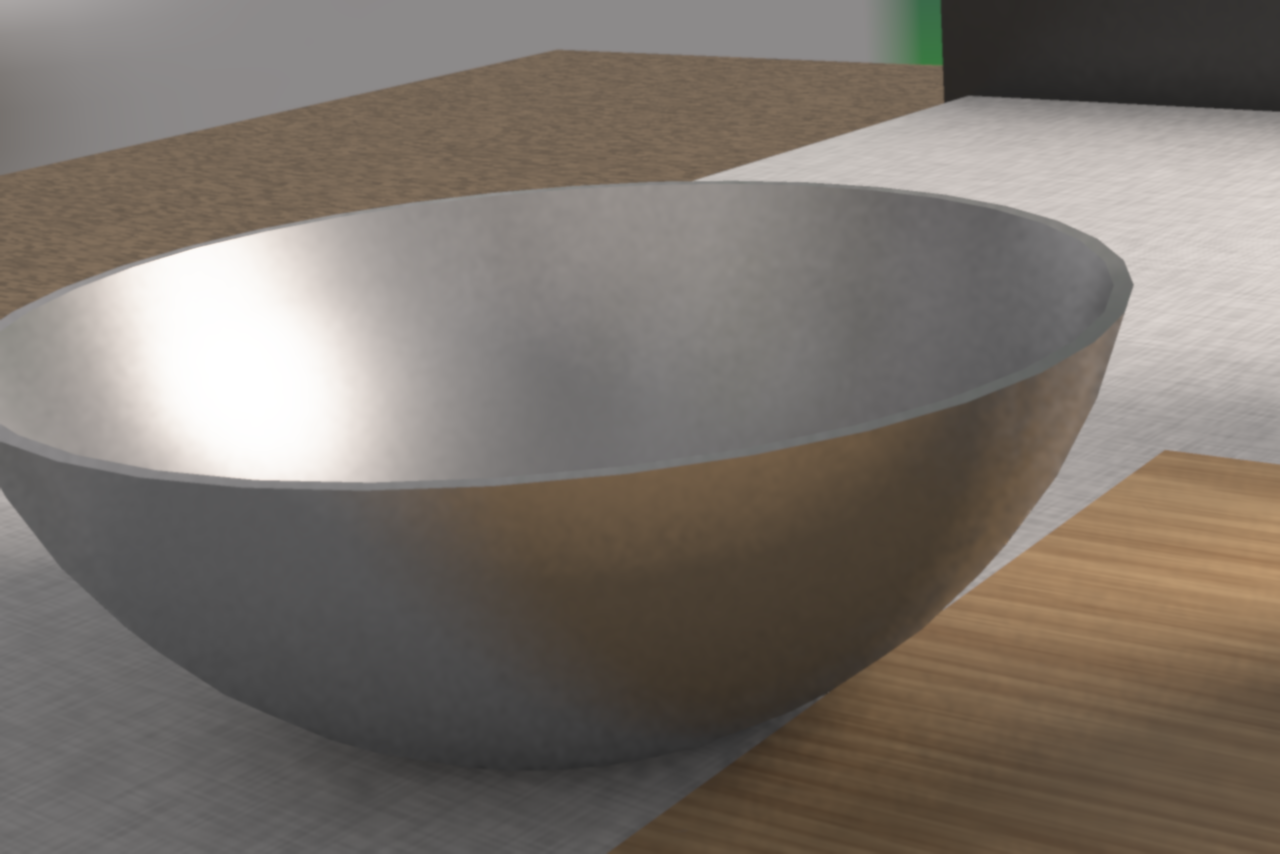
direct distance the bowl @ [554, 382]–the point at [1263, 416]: 0.16 m
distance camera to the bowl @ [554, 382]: 0.44 m
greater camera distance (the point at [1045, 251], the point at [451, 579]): the point at [1045, 251]
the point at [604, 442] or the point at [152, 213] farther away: the point at [152, 213]
